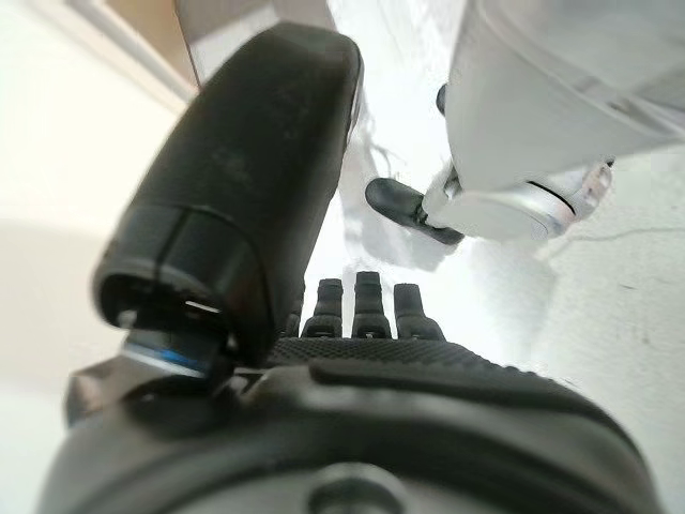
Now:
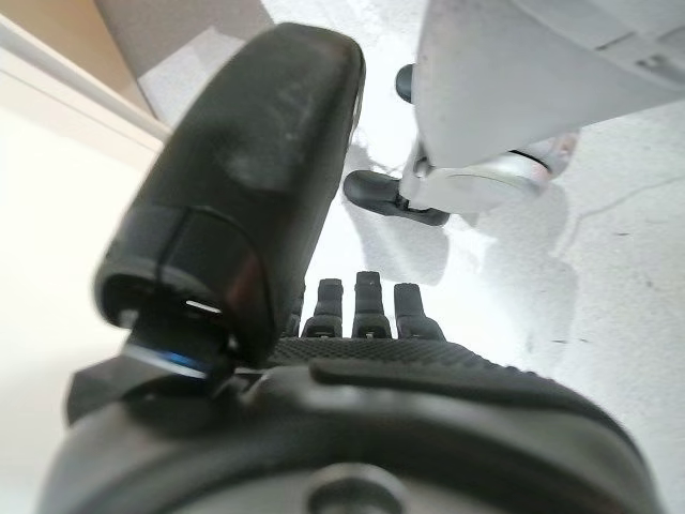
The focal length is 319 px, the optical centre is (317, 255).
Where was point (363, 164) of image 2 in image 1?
[387, 172]
